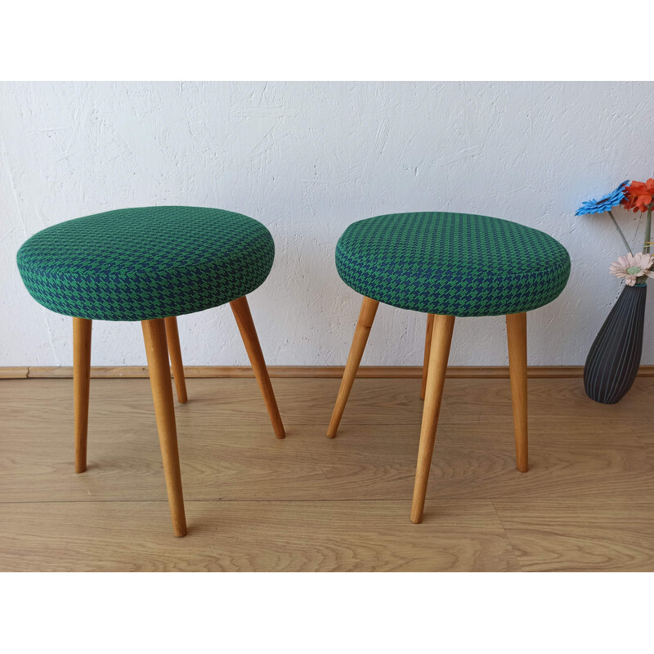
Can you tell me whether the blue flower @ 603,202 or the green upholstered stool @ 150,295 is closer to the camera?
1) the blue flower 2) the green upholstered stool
2) the green upholstered stool
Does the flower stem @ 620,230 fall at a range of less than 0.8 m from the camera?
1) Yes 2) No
2) No
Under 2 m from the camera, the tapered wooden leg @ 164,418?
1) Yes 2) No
1) Yes
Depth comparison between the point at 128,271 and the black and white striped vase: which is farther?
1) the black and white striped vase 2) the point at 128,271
1) the black and white striped vase
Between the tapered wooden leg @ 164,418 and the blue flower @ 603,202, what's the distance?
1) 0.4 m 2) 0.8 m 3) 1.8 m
2) 0.8 m
